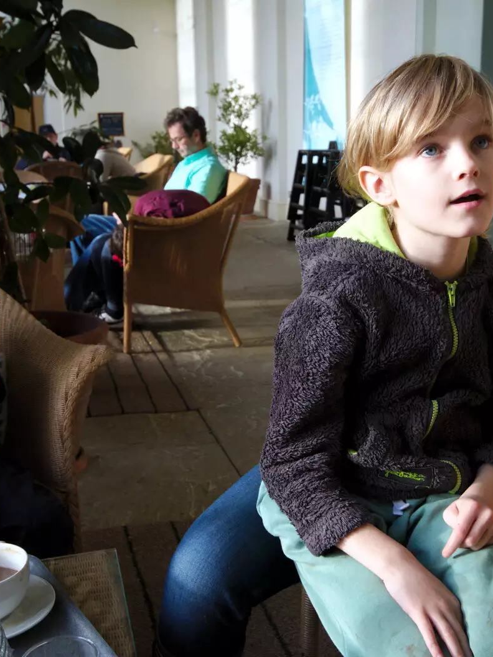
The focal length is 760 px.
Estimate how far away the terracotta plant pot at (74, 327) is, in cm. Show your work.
Opposite edges: (31, 313), (108, 324)
Real size ≈ 25.4 cm
Apparent size = √((108 - 31)² + (324 - 313)²) = 78 px
Depth = focal length · real size / apparent size = 760 · 25.4 / 78 = 247.5 cm
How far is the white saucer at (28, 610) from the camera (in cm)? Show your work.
Opposite edges: (46, 580), (9, 639)
Real size ≈ 8.6 cm
Apparent size = √((46 - 9)² + (639 - 580)²) = 70 px
Depth = focal length · real size / apparent size = 760 · 8.6 / 70 = 93.4 cm
